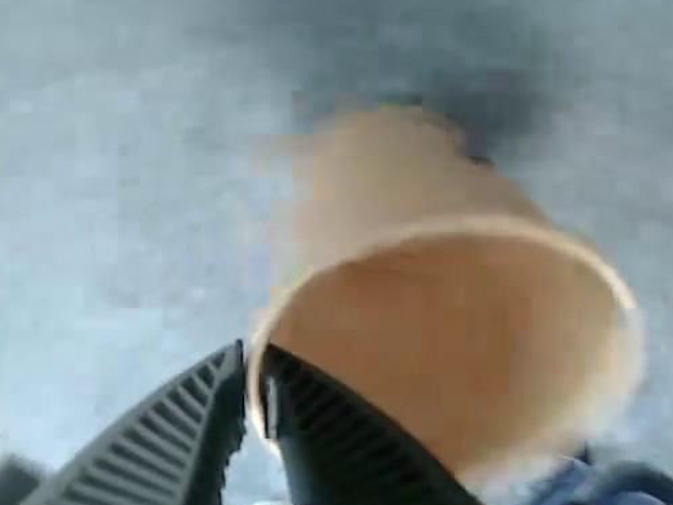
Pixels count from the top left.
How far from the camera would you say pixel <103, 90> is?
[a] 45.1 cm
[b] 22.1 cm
[b]
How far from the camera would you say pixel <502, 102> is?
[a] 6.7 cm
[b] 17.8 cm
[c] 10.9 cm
[b]
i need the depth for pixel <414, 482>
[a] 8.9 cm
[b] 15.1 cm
[a]
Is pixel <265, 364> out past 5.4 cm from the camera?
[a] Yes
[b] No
[a]
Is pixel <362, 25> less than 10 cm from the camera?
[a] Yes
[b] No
[b]
